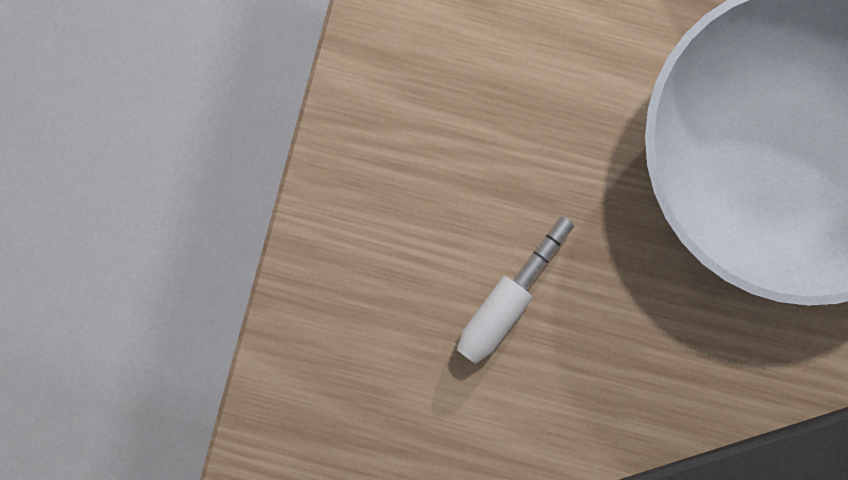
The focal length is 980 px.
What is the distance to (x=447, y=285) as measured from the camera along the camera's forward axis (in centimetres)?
35.7

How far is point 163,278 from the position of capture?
1.14 m

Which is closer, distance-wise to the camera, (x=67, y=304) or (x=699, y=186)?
(x=699, y=186)

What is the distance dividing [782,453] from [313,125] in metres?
0.20

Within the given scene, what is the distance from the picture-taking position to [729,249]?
1.127 ft

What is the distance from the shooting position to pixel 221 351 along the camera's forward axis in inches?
44.83

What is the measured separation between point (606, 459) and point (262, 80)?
0.89 metres

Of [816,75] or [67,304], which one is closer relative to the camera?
[816,75]

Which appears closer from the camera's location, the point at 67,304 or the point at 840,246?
the point at 840,246

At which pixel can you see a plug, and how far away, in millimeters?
[509, 298], 344 millimeters

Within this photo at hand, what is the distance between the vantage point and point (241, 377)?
35.5 centimetres

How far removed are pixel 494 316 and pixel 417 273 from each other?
3.4cm

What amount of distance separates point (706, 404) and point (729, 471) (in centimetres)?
2.5

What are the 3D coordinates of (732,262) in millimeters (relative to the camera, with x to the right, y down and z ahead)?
(106, 8, 337)

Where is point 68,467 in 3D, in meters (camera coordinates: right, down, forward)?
(-0.410, 0.262, 1.132)

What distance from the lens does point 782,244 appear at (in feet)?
1.15

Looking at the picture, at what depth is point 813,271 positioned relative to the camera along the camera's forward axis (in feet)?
1.12

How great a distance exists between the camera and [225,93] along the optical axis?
3.794 feet
